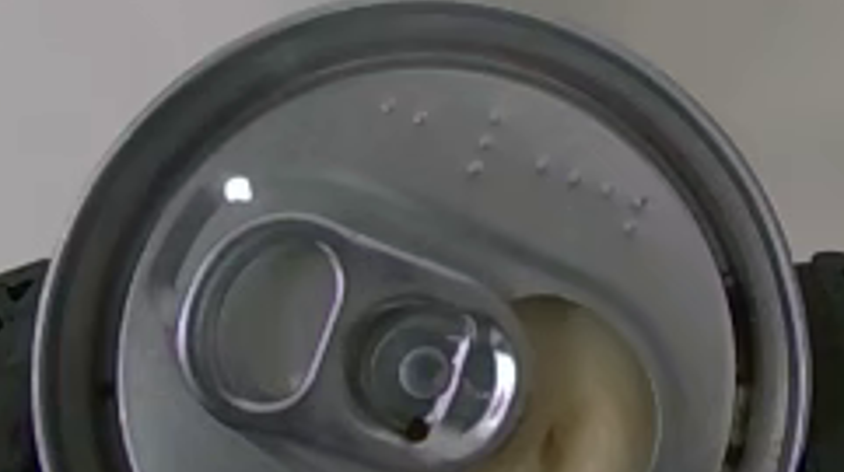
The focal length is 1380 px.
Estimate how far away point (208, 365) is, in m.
0.10
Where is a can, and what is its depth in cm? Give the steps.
Location: (425, 365)
Edge pixels: (36, 384), (807, 384)
Apparent span = 807 - 36 = 771 px
Real span: about 5.4 cm
Distance from the camera = focal length * real span / apparent span = 1380 * 5.4 / 771 = 9.7 cm
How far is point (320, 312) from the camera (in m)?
0.10
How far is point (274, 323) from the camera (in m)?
0.10
